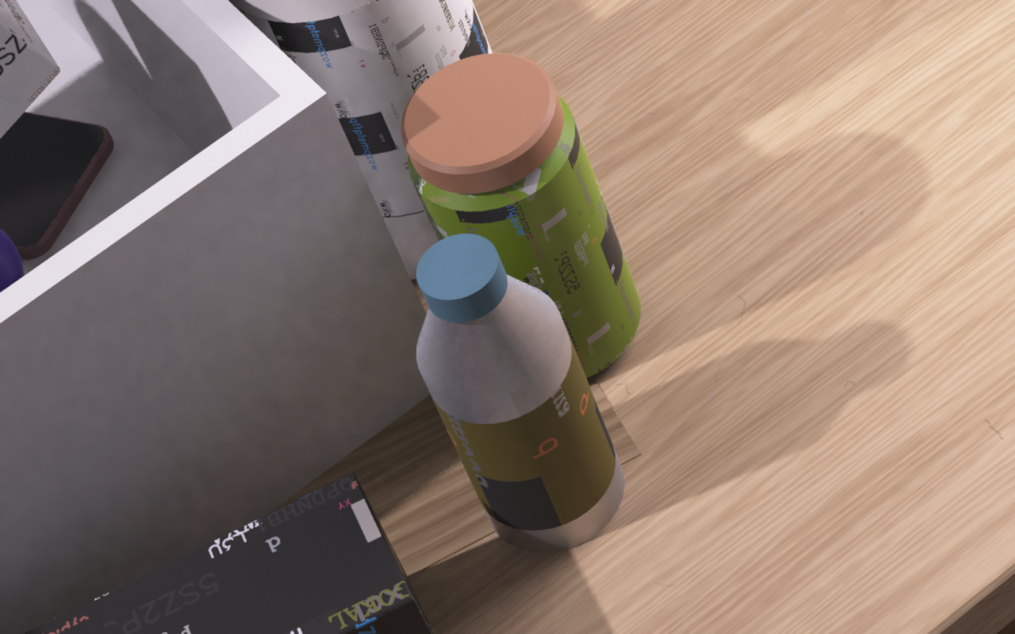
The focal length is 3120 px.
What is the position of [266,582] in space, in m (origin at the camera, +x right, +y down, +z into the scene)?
(-0.087, 0.095, 1.122)

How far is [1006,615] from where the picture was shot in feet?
3.741

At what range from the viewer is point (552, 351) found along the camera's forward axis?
1116 millimetres

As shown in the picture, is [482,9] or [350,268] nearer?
[350,268]

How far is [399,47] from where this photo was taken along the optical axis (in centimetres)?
119.2

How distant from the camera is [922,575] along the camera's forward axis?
1135 millimetres

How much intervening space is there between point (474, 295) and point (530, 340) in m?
0.033

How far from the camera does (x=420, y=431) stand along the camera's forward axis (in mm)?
1238

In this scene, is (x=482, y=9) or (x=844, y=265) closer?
(x=844, y=265)

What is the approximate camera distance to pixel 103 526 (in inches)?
46.57

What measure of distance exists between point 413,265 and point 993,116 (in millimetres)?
244

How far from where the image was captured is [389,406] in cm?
123.9

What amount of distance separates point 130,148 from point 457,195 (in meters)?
0.275

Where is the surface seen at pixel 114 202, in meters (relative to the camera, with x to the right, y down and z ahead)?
(-0.171, -0.050, 1.361)

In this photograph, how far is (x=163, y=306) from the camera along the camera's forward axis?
113.7cm

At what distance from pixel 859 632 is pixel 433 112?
0.810ft

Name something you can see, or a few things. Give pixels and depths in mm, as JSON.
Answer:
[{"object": "jar", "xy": [522, 192], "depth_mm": 1145}]

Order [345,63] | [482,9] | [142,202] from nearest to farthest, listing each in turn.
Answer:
[142,202]
[345,63]
[482,9]
